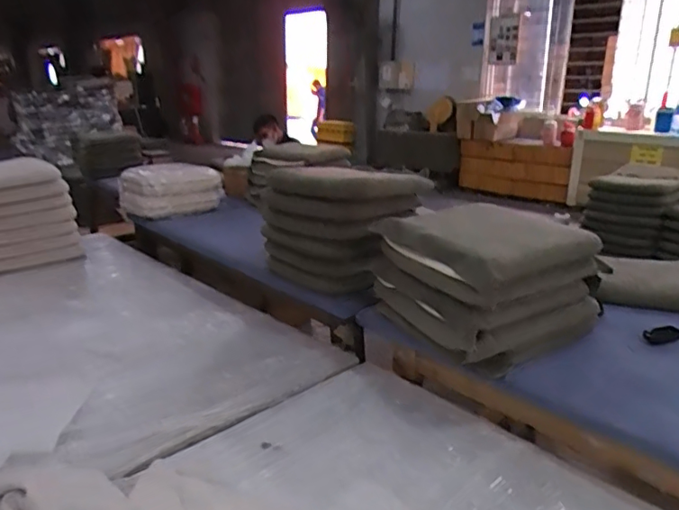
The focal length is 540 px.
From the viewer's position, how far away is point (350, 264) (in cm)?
167.7

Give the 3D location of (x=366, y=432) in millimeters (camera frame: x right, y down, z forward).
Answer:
(63, 422, 1293)

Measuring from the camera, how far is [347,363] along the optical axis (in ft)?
5.351

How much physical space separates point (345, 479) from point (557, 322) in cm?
66.0

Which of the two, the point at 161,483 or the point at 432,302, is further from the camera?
the point at 432,302

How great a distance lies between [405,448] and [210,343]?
747 mm

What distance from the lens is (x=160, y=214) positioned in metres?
2.801

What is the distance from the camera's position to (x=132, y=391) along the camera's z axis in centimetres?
151.4

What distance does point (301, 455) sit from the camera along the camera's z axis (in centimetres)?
121.6

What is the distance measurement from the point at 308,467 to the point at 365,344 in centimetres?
57.0

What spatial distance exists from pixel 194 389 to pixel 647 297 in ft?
4.464

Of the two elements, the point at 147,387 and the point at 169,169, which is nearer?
the point at 147,387

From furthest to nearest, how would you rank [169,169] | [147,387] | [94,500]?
1. [169,169]
2. [147,387]
3. [94,500]

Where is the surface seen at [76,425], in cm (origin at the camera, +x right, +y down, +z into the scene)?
(-64.6, 42.0, 133.4)

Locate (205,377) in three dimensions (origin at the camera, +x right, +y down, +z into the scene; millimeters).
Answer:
(-385, 351, 1558)

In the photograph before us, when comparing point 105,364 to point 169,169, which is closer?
point 105,364

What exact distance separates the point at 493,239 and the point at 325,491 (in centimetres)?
74.4

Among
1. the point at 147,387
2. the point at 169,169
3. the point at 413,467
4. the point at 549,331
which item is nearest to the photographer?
the point at 413,467

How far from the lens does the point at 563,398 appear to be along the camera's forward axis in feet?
4.085

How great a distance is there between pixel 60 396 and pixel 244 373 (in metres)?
0.519

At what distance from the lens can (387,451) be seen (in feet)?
4.047

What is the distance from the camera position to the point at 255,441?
127.1 cm

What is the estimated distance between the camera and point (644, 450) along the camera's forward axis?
1.154m
